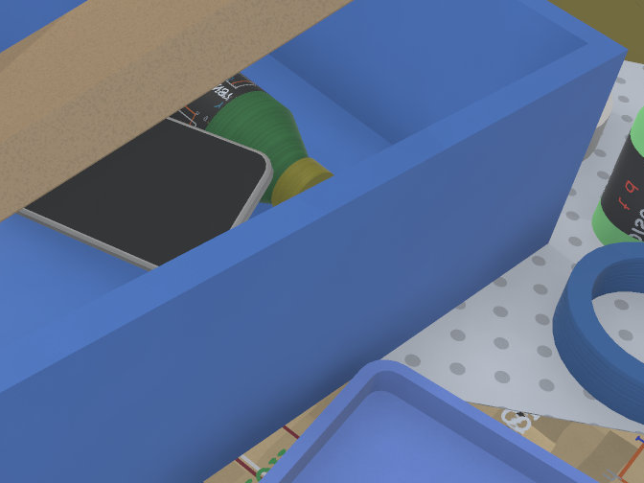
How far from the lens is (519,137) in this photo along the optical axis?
17.85 inches

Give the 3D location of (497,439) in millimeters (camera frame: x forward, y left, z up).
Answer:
(448, -72, -81)

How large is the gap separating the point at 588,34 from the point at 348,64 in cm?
15.3

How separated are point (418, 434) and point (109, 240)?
0.523 ft

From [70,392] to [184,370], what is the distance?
0.050 m

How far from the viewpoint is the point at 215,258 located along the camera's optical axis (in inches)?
13.64

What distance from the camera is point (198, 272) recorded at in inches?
13.41

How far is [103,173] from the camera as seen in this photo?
0.502 metres

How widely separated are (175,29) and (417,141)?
3.89 inches

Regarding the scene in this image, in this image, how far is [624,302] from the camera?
541mm

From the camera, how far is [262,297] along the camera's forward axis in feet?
1.221

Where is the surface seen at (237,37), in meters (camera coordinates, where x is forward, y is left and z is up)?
(0.408, 0.032, 0.076)

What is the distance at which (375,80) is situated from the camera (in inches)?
23.19

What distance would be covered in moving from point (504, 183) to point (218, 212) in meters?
0.126

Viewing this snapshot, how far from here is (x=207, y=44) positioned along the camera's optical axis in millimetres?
404

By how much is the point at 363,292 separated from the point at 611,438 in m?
0.137

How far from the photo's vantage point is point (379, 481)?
1.431 ft

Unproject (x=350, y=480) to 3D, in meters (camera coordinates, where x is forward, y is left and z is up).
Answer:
(0.434, -0.011, -0.095)
